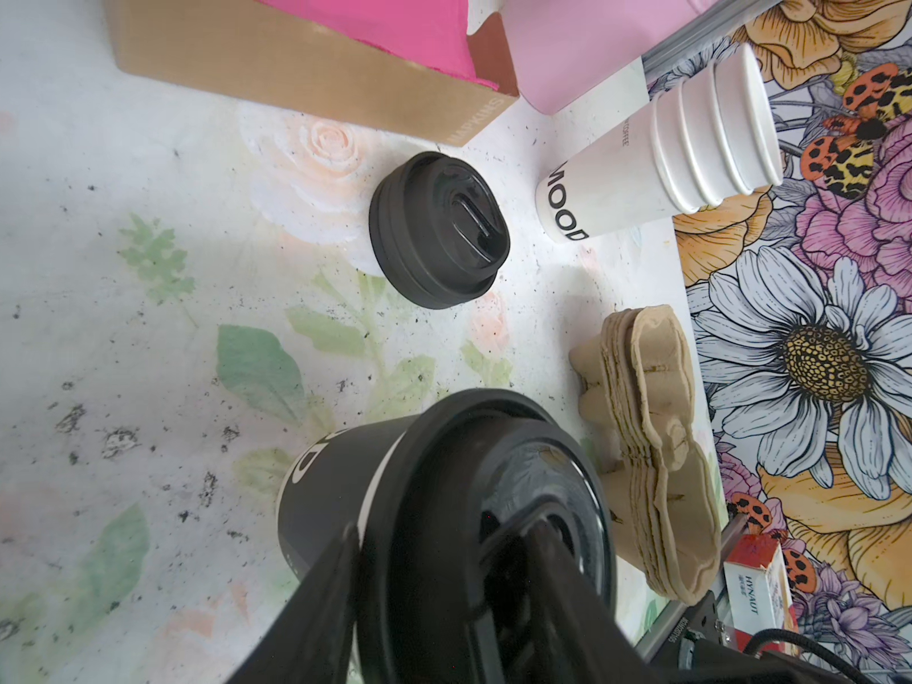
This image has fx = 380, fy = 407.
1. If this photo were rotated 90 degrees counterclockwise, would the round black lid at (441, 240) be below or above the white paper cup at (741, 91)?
Below.
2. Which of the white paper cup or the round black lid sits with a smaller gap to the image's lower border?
The round black lid.
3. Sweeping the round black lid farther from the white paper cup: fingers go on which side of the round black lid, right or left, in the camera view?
Right.
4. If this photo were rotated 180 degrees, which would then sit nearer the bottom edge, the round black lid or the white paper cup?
The white paper cup.
